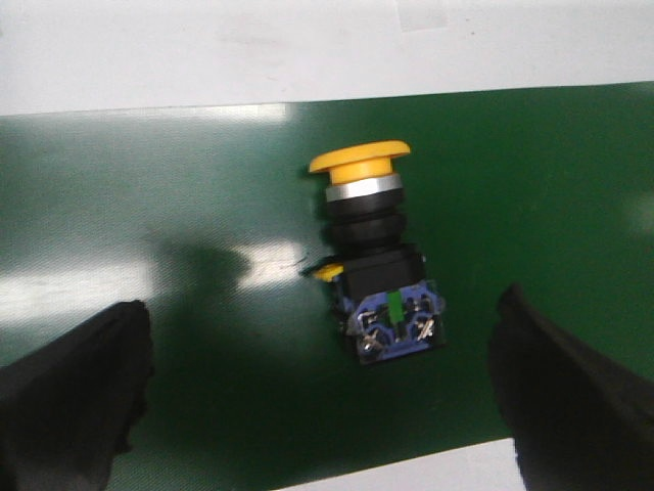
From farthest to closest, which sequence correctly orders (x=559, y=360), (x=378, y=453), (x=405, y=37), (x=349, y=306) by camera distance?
1. (x=405, y=37)
2. (x=378, y=453)
3. (x=349, y=306)
4. (x=559, y=360)

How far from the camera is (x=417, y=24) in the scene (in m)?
0.29

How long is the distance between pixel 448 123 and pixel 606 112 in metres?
0.08

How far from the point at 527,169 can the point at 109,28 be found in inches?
8.56

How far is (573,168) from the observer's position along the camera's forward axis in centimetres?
23.4

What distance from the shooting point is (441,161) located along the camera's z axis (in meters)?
0.22

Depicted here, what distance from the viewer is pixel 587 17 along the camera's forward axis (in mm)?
316

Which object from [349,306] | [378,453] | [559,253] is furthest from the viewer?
[559,253]

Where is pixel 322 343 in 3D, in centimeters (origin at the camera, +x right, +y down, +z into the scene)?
(-0.2, 4.9, 20.3)

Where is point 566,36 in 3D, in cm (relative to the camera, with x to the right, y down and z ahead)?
(14.7, -11.5, 31.2)

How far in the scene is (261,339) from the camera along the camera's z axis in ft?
0.65

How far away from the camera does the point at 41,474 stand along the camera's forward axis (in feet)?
0.23

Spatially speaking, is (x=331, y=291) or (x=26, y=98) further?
(x=26, y=98)

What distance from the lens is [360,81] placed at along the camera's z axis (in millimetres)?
281

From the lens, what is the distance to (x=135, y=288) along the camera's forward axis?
19.0cm

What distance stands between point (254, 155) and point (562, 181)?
0.462 feet

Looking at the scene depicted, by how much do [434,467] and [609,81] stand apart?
0.26 metres

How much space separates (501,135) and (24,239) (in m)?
0.20

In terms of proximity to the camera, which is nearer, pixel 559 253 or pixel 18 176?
pixel 18 176

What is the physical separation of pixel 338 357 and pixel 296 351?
0.02 m

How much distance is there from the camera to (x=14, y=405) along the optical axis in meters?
0.07

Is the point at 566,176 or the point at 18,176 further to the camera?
the point at 566,176

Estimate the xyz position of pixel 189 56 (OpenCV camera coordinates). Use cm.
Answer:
(-7.2, -8.6, 26.3)
